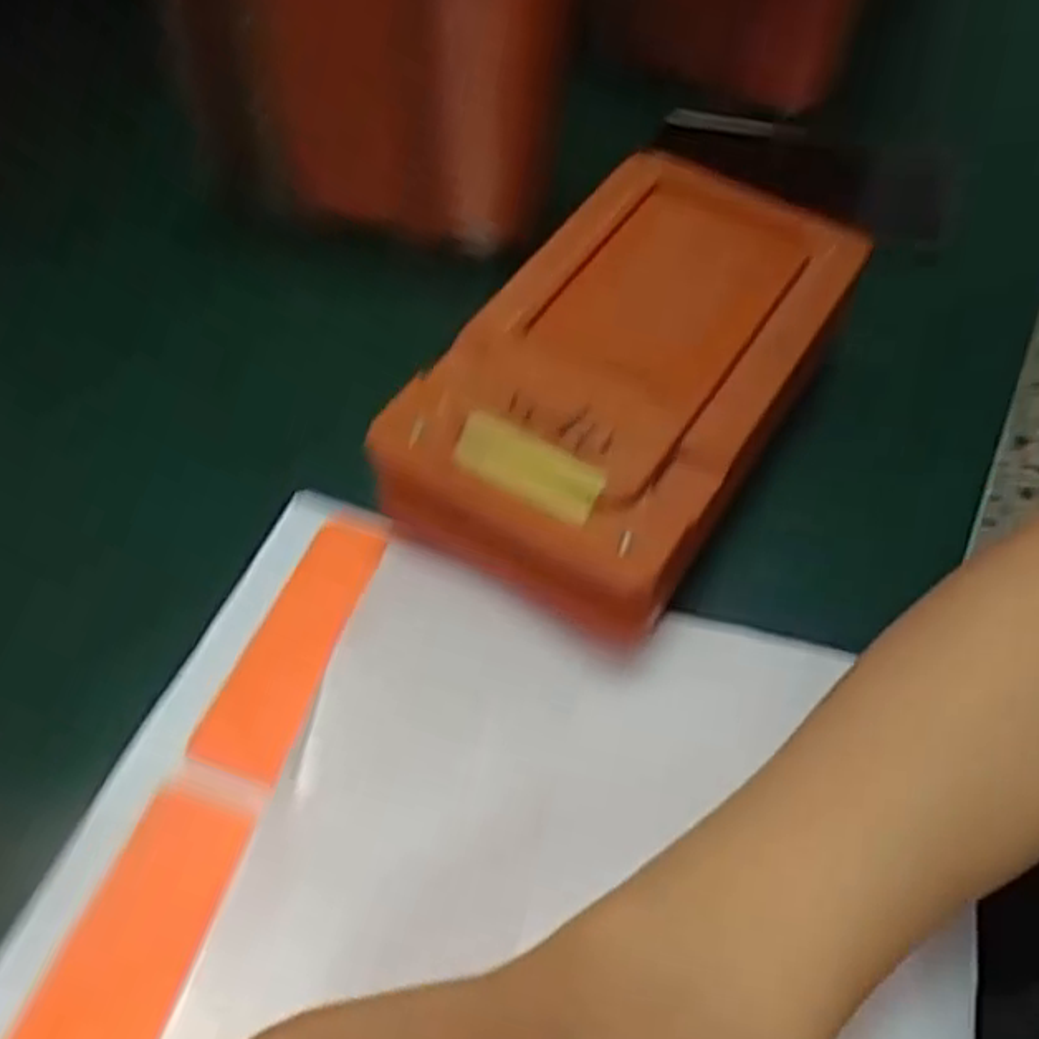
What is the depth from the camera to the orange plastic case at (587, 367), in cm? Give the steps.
Edges: (727, 178), (484, 571)
Actual span across the line of sight ≈ 17.5 cm
Apparent span = √((727 − 484)² + (571 − 178)²) = 462 px
Focal length ≈ 1010 px
Distance = focal length × actual span / apparent span = 1010 × 17.5 / 462 = 38.3 cm
